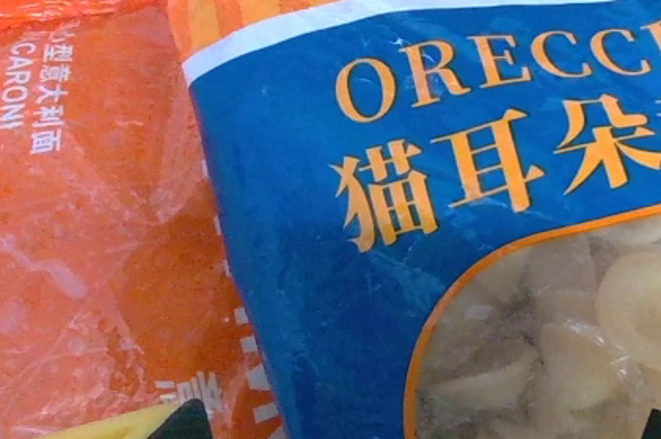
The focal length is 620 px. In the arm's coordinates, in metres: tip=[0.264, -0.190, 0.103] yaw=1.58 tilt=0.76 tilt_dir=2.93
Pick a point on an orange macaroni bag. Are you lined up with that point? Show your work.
Orange macaroni bag: pixel (80, 301)
Spot straight below the gripper: (424, 397)
Gap right in the picture ≈ -0.062 m
Gap up in the picture ≈ 0.016 m
Picture right, in the arm's axes = (cos(yaw), sin(yaw)) = (cos(1.58), sin(1.58)) = (-0.009, 1.000)
Picture up, in the arm's axes = (-sin(yaw), cos(yaw)) = (-1.000, -0.009)
Move = gap right * picture right + gap up * picture up = -0.062 * (-0.009, 1.000) + 0.016 * (-1.000, -0.009) = (-0.015, -0.062) m
New position = tip + move = (0.264, -0.190) + (-0.015, -0.062) = (0.249, -0.252) m
Distance to move = sqrt((-0.015)^2 + (-0.062)^2) = 0.064 m
Lined up (within 0.02 m)? 0.064 >= 0.02, so no
